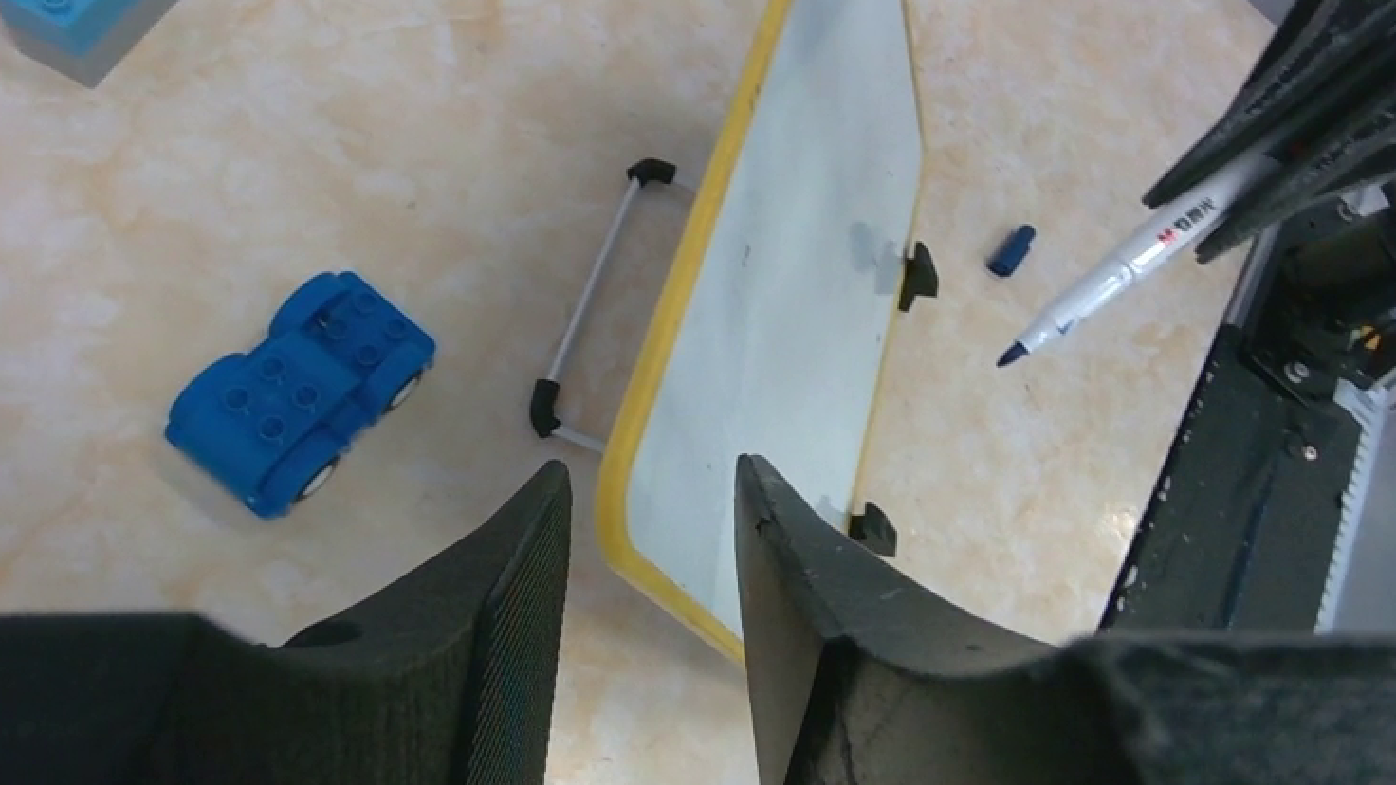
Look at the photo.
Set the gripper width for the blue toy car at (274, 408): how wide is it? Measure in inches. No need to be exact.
2
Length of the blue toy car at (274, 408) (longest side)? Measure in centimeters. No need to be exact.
9
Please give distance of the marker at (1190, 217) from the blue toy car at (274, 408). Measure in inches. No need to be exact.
11
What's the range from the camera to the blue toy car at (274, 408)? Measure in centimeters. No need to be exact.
30
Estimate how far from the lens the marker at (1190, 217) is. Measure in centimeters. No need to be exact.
19
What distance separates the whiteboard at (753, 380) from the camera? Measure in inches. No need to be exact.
10
